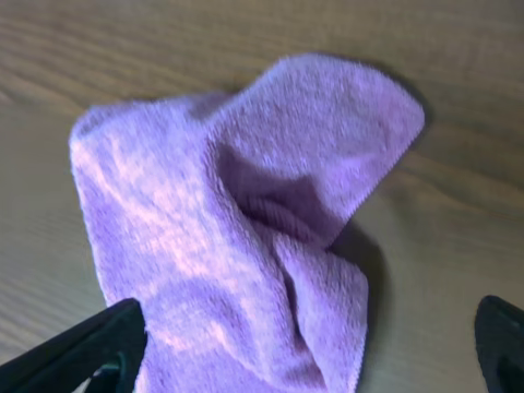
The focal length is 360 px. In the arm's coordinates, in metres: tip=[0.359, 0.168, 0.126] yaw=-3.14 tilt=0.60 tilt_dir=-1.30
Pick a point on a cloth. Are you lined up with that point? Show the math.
Cloth: at (200, 218)
Spot straight below the gripper: (340, 283)
Offset right in the image ≈ -0.085 m
Offset up in the image ≈ 0.037 m
Image right, in the arm's axes = (cos(yaw), sin(yaw)) = (cos(-3.14), sin(-3.14)) = (-1.000, -0.002)
Image up, in the arm's axes = (-sin(yaw), cos(yaw)) = (0.002, -1.000)
Move = offset right * image right + offset up * image up = -0.085 * (-1.000, -0.002) + 0.037 * (0.002, -1.000) = (0.085, -0.037) m
Goal = tip + move = (0.359, 0.168) + (0.085, -0.037) = (0.444, 0.131) m
Distance to move = sqrt(0.085^2 + (-0.037)^2) = 0.093 m
Lined up (within 0.02 m)? 0.093 >= 0.02, so no
